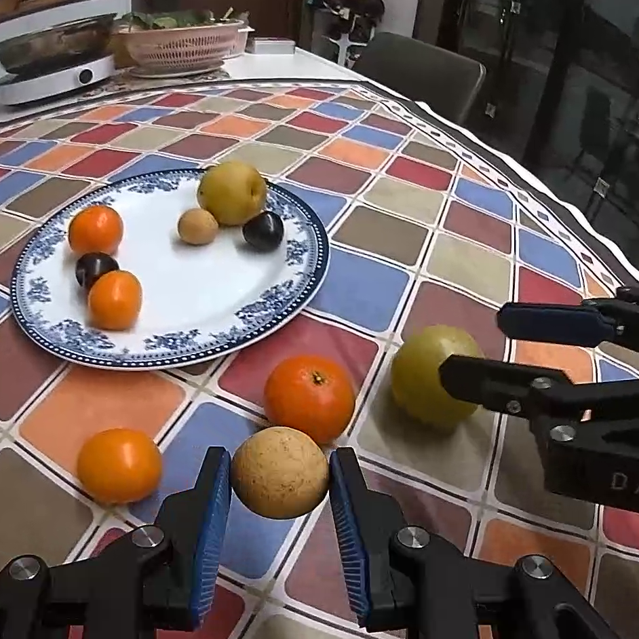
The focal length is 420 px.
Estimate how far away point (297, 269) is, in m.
0.256
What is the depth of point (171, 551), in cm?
7.5
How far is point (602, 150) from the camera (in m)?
0.931
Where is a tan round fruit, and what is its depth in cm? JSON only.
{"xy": [278, 469], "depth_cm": 10.5}
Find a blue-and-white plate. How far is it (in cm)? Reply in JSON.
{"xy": [214, 298], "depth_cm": 24.7}
